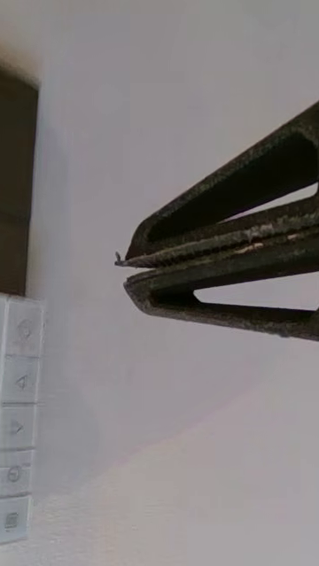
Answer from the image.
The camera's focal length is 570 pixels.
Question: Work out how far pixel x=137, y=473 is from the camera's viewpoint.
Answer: Roughly 26.2 cm

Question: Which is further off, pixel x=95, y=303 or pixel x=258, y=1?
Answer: Pixel x=258, y=1

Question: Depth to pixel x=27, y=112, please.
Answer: Roughly 22.0 cm

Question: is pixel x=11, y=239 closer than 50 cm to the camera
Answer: Yes

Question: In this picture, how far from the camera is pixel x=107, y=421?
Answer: Roughly 25.2 cm

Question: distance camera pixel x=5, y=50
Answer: Roughly 23.0 cm

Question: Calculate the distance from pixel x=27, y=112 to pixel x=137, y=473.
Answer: Roughly 16.3 cm

